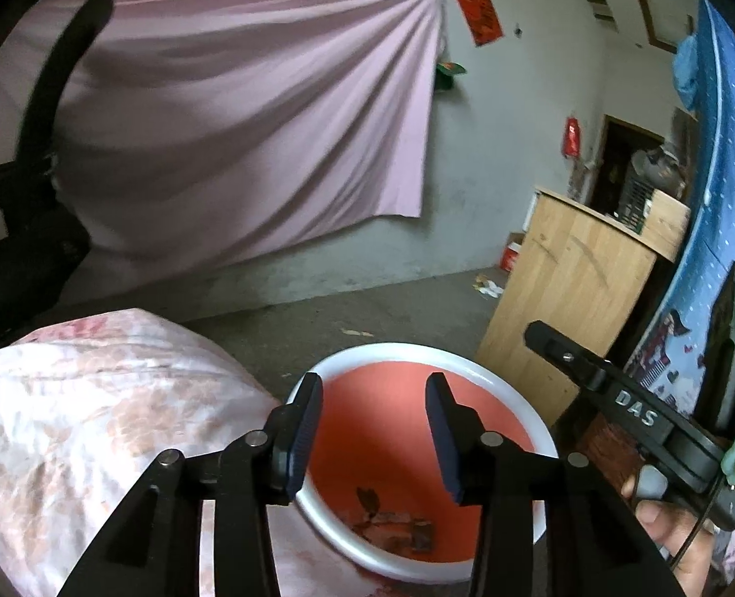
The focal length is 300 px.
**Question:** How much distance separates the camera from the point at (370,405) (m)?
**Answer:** around 0.340 metres

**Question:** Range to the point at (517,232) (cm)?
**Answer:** around 221.1 centimetres

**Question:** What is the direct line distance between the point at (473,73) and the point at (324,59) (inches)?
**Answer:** around 34.3 inches

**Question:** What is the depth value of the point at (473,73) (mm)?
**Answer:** around 1163 millimetres

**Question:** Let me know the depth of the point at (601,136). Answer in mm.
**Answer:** around 2563 millimetres

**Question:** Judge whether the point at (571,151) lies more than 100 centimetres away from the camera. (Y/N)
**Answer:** Y

